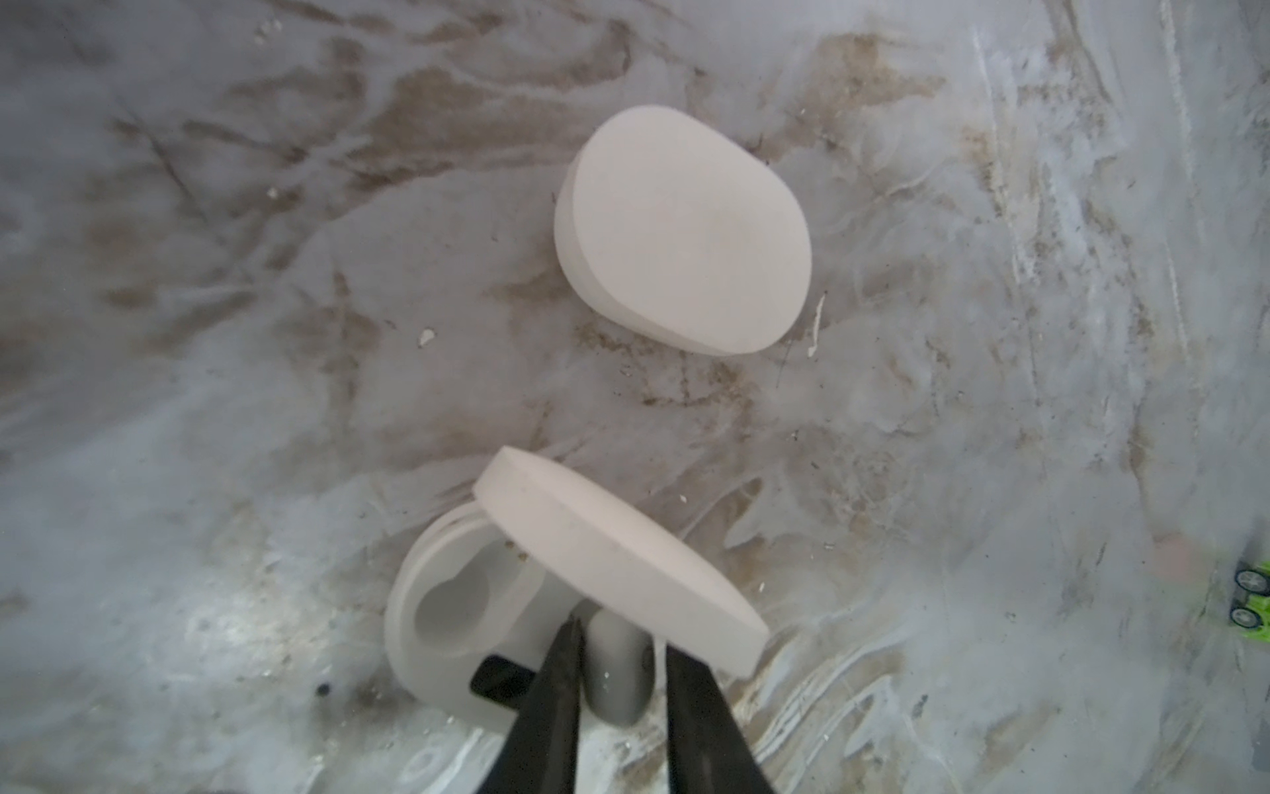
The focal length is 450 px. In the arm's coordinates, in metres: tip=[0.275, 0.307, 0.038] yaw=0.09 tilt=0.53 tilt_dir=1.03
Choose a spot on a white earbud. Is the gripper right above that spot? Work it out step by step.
White earbud: at (619, 677)
Where the gripper would land: (618, 646)
Offset right in the picture ≈ -0.003 m
Offset up in the picture ≈ 0.000 m
Picture right, in the arm's axes = (cos(yaw), sin(yaw)) = (cos(0.09), sin(0.09)) = (0.996, 0.090)
Picture up, in the arm's axes = (-sin(yaw), cos(yaw)) = (-0.090, 0.996)
Move = offset right × picture right + offset up × picture up = -0.003 × (0.996, 0.090) + 0.000 × (-0.090, 0.996) = (-0.003, 0.000) m
Target = tip + move = (0.275, 0.307) + (-0.003, 0.000) = (0.272, 0.307) m
Distance to move = √((-0.003)² + 0.000²) = 0.003 m
Lined up (within 0.02 m)? 0.003 < 0.02, so yes
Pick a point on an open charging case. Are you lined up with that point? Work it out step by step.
Open charging case: at (454, 619)
Where the gripper would land: (618, 646)
Offset right in the picture ≈ -0.032 m
Offset up in the picture ≈ 0.009 m
Picture right, in the arm's axes = (cos(yaw), sin(yaw)) = (cos(0.09), sin(0.09)) = (0.996, 0.090)
Picture up, in the arm's axes = (-sin(yaw), cos(yaw)) = (-0.090, 0.996)
Move = offset right × picture right + offset up × picture up = -0.032 × (0.996, 0.090) + 0.009 × (-0.090, 0.996) = (-0.033, 0.006) m
Target = tip + move = (0.275, 0.307) + (-0.033, 0.006) = (0.242, 0.313) m
Distance to move = √((-0.033)² + 0.006²) = 0.034 m
Lined up (within 0.02 m)? 0.034 ≥ 0.02, so no
